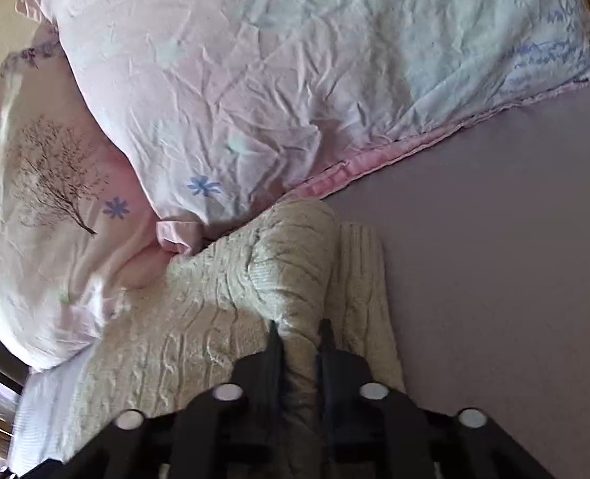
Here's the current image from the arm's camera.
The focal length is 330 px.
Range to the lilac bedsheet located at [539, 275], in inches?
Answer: I'd estimate 4.6 in.
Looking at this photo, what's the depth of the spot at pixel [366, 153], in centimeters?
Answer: About 22.8 cm from the camera.
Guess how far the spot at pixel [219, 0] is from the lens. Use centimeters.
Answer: Somewhere near 13.8 cm.
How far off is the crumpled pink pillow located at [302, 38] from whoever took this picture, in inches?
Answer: 6.0 in.
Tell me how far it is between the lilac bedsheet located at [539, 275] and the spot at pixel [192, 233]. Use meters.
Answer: Best guess: 0.253 m.
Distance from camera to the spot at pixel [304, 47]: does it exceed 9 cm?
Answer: Yes.
